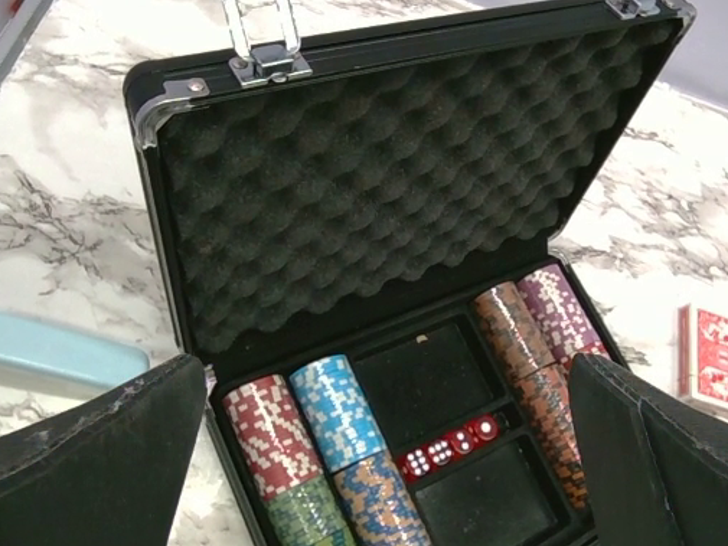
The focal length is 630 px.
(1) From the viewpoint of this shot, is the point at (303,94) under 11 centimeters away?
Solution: No.
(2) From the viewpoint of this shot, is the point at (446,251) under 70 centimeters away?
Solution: Yes.
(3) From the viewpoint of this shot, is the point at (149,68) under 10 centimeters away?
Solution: No.
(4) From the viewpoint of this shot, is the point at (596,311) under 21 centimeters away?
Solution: No.
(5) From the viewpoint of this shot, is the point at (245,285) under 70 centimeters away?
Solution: Yes.
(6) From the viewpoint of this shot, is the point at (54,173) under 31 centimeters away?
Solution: No.
